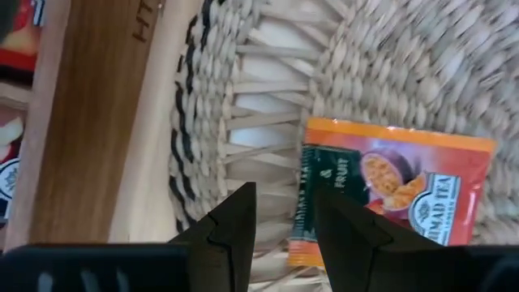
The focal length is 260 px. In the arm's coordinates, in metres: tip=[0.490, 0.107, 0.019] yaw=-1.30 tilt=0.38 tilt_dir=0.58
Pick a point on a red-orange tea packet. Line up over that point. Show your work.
Red-orange tea packet: pixel (396, 199)
Spot straight below the gripper: (286, 189)
Gap right in the image ~ 0.048 m
Gap up in the image ~ -0.003 m
Image right, in the arm's axes = (cos(yaw), sin(yaw)) = (cos(-1.30), sin(-1.30)) = (0.267, -0.964)
Image up, in the arm's axes = (-sin(yaw), cos(yaw)) = (0.964, 0.267)
Move = gap right * image right + gap up * image up = 0.048 * (0.267, -0.964) + (-0.003) * (0.964, 0.267) = (0.010, -0.047) m
Goal = tip + move = (0.490, 0.107) + (0.010, -0.047) = (0.500, 0.060) m
Length of the move = sqrt(0.010**2 + (-0.047)**2) = 0.048 m
Lined up before moving (within 0.02 m)? 0.048 >= 0.02, so no
